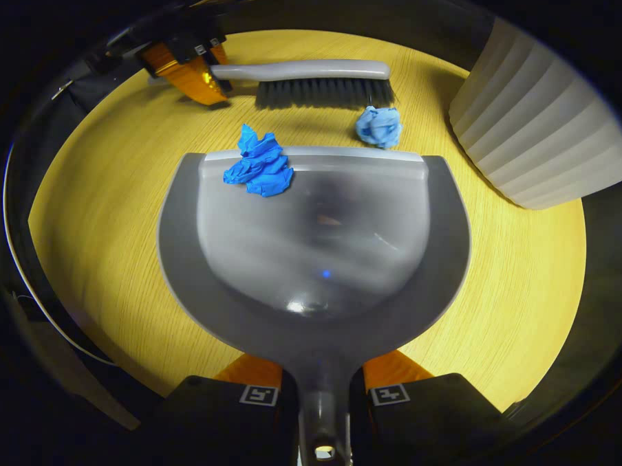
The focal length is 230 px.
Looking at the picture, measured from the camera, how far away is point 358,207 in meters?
0.157

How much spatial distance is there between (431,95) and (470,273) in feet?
0.892

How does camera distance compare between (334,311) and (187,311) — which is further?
(334,311)

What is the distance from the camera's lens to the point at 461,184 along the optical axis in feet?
0.581

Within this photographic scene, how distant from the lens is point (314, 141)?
191 mm

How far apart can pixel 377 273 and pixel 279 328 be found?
0.078 m

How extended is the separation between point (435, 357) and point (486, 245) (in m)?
0.125

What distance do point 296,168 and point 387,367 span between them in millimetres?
158

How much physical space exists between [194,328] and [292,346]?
3.86 inches

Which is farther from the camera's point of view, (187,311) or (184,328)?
(184,328)

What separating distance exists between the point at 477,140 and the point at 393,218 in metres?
0.139

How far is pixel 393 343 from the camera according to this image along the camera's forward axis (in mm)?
96

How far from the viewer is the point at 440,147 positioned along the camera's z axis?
0.190 m

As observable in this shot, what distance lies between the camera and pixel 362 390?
6.6 cm

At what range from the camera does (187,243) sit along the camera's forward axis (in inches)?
5.34

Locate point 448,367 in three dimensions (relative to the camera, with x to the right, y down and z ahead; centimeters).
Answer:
(12.1, 13.6, 13.2)

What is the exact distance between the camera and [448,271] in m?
0.117

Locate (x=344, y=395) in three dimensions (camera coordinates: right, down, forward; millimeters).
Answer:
(13, 79, 69)

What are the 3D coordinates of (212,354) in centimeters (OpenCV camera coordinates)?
(-8.2, 11.2, 14.1)

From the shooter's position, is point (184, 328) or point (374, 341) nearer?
point (374, 341)

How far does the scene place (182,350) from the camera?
0.459 feet
